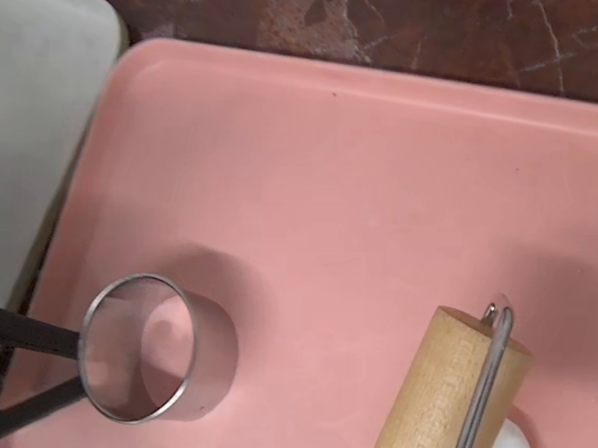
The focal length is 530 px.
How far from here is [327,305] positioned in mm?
280

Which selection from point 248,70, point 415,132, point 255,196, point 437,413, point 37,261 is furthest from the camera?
point 37,261

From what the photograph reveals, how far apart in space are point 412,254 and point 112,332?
0.550 ft

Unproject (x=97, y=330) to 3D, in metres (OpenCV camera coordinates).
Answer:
(-0.100, 0.055, 0.310)

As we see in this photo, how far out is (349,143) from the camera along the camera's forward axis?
30.0 centimetres

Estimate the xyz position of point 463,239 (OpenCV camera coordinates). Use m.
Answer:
(0.081, 0.006, 0.253)

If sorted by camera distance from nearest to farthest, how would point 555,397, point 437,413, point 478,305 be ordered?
point 437,413
point 555,397
point 478,305

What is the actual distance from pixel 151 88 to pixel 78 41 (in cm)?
7.1

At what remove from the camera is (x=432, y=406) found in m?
0.17

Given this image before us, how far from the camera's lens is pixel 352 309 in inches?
10.71

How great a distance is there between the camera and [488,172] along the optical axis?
0.26m

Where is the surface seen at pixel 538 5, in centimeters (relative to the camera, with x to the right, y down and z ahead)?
(12.4, -10.6, 27.3)

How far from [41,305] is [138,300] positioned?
7.3cm

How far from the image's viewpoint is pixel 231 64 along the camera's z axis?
0.35 m

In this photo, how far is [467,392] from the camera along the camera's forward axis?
161 mm

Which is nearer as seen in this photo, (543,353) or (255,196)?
(543,353)

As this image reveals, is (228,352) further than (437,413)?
Yes

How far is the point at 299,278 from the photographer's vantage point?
292 mm

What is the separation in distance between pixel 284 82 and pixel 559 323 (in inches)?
7.91

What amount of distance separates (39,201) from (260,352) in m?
0.19

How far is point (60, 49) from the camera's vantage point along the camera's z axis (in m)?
0.42

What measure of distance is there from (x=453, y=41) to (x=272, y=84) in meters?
0.11

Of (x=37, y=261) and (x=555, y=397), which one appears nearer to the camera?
(x=555, y=397)
